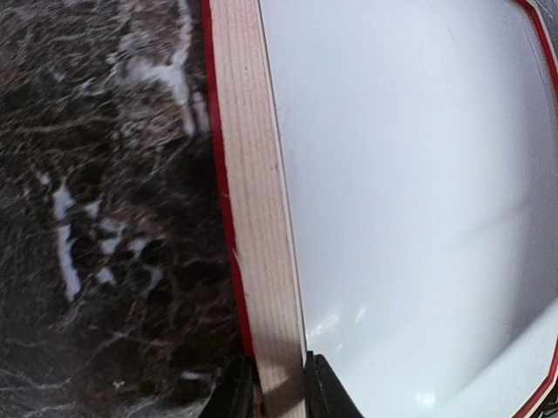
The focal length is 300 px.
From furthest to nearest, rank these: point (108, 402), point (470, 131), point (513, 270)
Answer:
point (513, 270) > point (470, 131) > point (108, 402)

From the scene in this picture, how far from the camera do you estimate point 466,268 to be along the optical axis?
0.142 meters

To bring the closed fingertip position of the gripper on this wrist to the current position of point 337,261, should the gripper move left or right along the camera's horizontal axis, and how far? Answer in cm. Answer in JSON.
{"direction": "right", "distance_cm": 2.3}

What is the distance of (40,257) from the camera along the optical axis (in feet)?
0.266

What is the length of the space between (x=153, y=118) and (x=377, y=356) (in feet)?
0.451

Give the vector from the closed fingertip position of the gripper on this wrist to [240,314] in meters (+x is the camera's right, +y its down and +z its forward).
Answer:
(-0.013, -0.019, 0.002)

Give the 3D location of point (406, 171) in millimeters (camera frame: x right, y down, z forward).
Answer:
(60, -17, 124)

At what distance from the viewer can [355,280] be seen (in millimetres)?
116

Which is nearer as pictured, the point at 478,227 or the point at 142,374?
the point at 142,374

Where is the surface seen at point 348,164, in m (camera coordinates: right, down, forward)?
(0.030, -0.018, 0.114)

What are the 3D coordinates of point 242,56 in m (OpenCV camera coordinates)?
(-0.010, -0.053, 0.093)

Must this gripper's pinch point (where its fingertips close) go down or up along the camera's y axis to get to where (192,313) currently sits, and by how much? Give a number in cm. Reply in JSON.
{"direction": "up", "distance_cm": 1.8}

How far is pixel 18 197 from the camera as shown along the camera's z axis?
0.078 meters

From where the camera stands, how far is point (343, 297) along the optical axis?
11.5 cm

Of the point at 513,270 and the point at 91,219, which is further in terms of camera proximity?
the point at 513,270

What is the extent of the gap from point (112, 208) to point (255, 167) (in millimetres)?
49

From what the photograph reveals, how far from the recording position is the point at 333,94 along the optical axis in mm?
111

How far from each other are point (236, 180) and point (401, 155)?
0.077 meters

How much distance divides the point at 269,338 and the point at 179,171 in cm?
6.2

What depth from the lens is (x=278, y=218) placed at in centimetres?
9.2

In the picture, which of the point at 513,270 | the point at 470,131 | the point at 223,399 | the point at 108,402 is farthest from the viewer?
the point at 513,270

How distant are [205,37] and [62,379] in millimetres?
139

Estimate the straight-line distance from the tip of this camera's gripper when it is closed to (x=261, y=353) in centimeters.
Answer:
1.2

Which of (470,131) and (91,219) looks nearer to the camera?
(91,219)

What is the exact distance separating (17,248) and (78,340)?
39 mm

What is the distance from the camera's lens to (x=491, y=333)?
6.14 inches

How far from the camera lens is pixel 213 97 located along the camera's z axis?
9.4 centimetres
